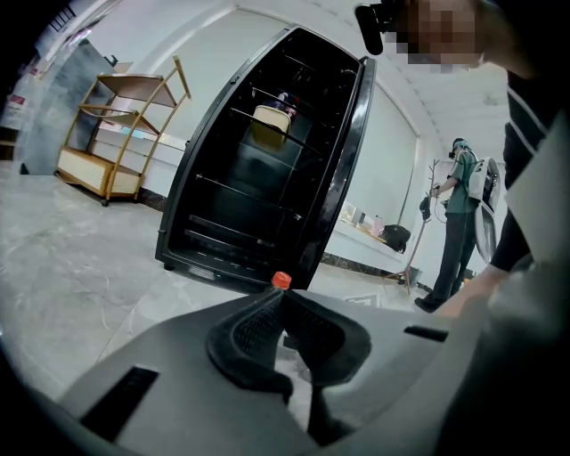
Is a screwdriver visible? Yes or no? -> no
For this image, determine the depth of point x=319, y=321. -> 6.3 centimetres
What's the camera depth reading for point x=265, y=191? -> 63.1 centimetres
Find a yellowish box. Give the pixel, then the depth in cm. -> x=272, y=121, 31.9 centimetres
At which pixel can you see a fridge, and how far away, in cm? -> x=258, y=179, 60.9 centimetres
